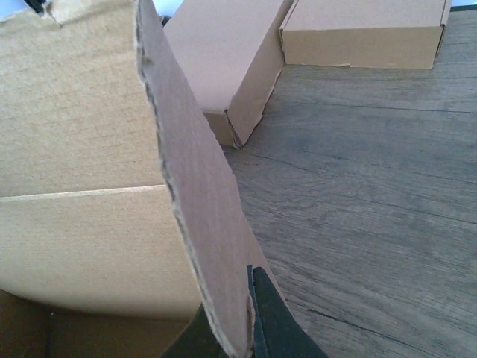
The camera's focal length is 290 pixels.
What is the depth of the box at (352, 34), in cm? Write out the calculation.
True span ≈ 17.9 cm
Edges: (281, 34), (443, 34)
Span in pixels = 443 - 281 = 162 px
Distance from the camera = focal length * true span / span in pixels = 290 * 17.9 / 162 = 32.0 cm
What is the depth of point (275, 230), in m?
0.292
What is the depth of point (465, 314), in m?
0.214
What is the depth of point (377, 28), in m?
0.323
